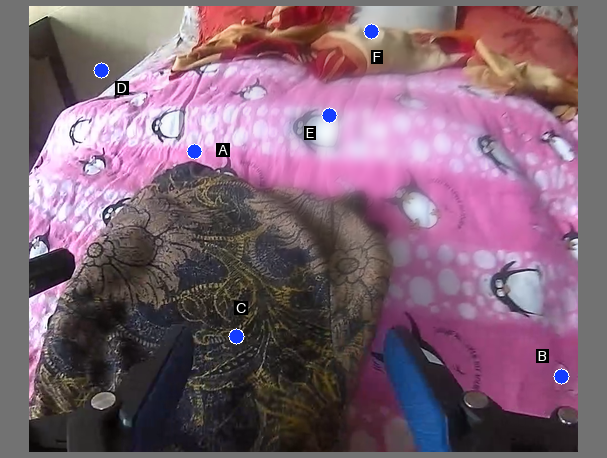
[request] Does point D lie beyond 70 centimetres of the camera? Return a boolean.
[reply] true
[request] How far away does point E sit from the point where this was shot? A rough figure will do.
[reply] 34 centimetres
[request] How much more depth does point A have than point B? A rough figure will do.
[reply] 18 centimetres
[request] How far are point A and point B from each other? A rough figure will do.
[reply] 41 centimetres
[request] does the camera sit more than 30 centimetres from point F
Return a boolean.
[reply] true
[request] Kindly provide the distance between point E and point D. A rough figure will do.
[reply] 160 centimetres
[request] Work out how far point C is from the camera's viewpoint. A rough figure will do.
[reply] 19 centimetres
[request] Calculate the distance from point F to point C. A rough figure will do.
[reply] 43 centimetres
